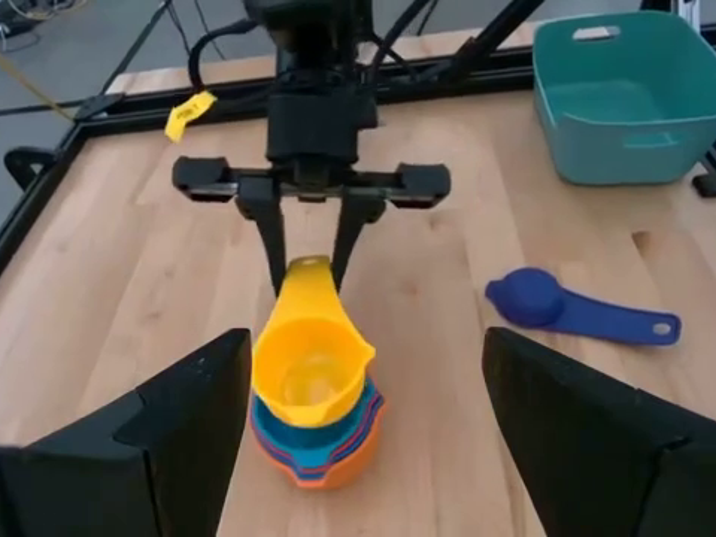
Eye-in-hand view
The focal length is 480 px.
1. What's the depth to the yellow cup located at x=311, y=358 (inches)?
11.2 inches.
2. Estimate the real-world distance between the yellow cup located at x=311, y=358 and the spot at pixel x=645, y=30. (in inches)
roughly 20.3 inches
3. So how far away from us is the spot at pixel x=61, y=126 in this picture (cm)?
Depth: 237.2 centimetres.
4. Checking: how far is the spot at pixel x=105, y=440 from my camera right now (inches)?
About 2.3 inches.
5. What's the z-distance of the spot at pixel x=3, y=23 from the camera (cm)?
327.2 centimetres from the camera.
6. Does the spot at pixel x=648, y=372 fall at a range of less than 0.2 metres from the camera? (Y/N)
N
